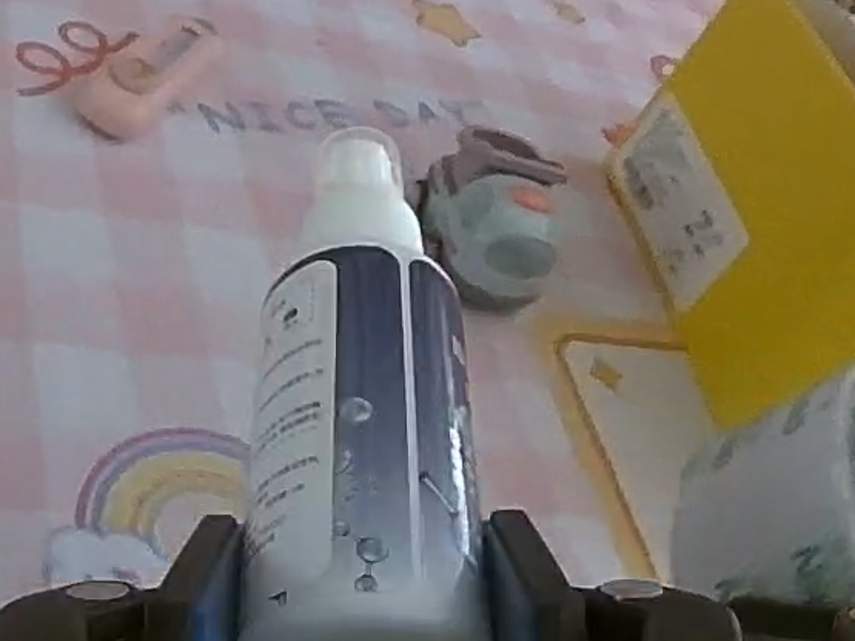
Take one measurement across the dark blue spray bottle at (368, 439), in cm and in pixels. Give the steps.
Actual span ~ 2.9 cm
Edges: (248, 439), (472, 439)
Span in the image = 472 - 248 = 224 px
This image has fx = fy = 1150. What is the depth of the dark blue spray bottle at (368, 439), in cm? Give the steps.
Depth = focal length * actual span / span in the image = 1150 * 2.9 / 224 = 14.9 cm
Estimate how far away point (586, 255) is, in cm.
45.3
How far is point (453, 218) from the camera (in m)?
0.39
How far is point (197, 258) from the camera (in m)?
0.35
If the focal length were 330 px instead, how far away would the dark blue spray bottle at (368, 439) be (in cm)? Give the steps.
Depth = focal length * actual span / span in the image = 330 * 2.9 / 224 = 4.3 cm
